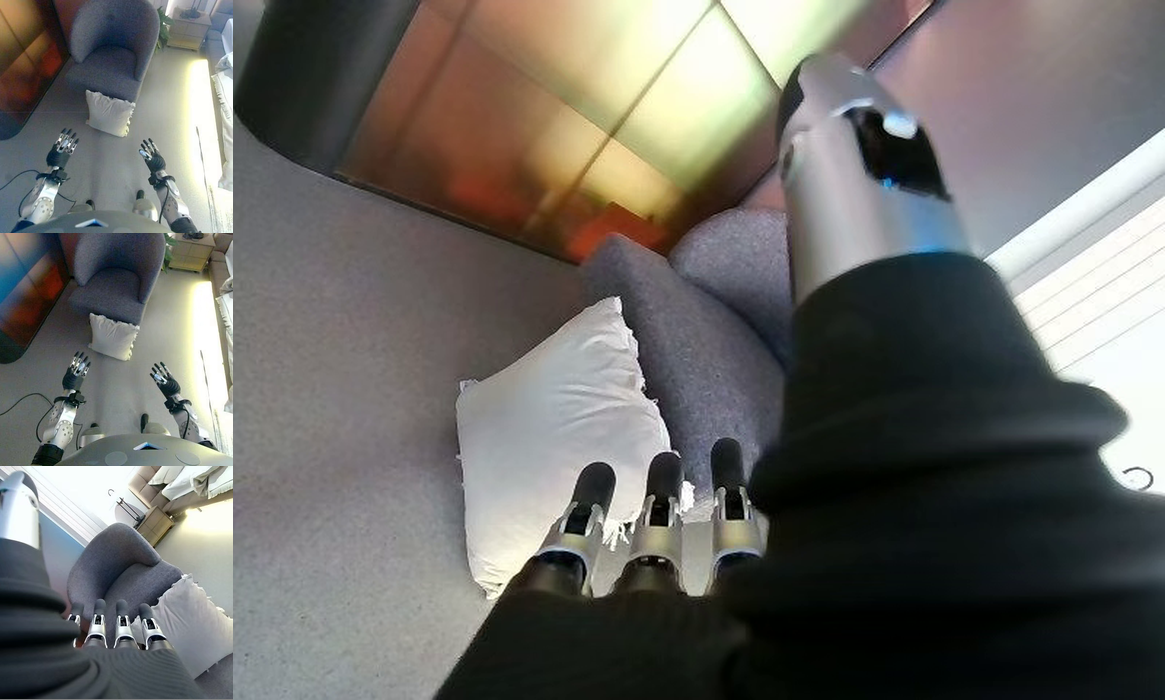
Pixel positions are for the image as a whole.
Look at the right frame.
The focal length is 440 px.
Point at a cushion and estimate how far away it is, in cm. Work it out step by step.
Position in the image: (554, 438)
Edge pixels: (462, 485), (655, 404)
Apparent span = sqrt((655 - 462)**2 + (485 - 404)**2) = 209 px
Actual span ~ 33.3 cm
Depth = focal length * actual span / apparent span = 440 * 33.3 / 209 = 70.1 cm
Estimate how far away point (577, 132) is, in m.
1.16
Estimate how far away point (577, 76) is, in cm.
104.5
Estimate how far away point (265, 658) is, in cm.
46.9
